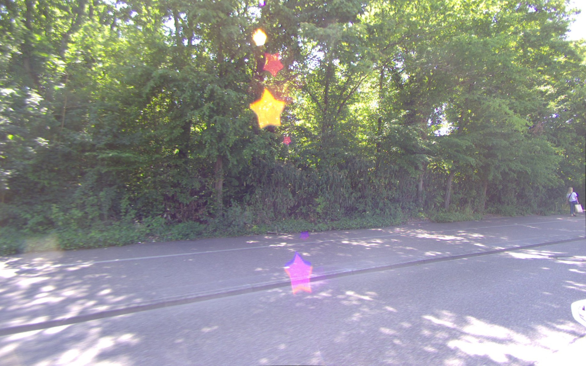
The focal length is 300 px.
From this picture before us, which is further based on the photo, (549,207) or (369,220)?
(549,207)

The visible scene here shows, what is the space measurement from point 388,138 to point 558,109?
11.4 metres

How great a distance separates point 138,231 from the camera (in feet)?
25.5

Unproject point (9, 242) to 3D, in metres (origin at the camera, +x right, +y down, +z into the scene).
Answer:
(-5.97, 1.15, 6.29)

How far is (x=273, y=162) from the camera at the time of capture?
10804 mm

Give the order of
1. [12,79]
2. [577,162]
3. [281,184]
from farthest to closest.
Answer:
[577,162] > [281,184] > [12,79]

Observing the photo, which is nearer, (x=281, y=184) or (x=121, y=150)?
(x=121, y=150)

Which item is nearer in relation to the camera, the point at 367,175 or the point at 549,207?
the point at 367,175

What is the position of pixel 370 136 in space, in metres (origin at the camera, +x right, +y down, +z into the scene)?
(3.35, -2.09, 13.38)

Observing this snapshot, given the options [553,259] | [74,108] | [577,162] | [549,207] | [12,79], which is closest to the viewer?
[553,259]

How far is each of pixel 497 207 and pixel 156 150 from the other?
55.8 ft

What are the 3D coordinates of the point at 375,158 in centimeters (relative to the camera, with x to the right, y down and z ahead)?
(358, -116, 1341)

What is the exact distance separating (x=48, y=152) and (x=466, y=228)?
1305cm

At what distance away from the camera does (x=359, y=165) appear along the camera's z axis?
1280cm

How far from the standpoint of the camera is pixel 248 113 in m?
8.44

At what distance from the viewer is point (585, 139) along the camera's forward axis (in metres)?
19.8

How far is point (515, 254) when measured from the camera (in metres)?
7.13

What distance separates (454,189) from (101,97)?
1642 cm

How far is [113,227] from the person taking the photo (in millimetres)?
7558

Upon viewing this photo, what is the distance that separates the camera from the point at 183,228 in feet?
27.1

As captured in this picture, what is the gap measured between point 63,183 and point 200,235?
4.40 metres

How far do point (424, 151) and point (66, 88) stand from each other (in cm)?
1436

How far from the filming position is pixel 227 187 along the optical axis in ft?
38.7
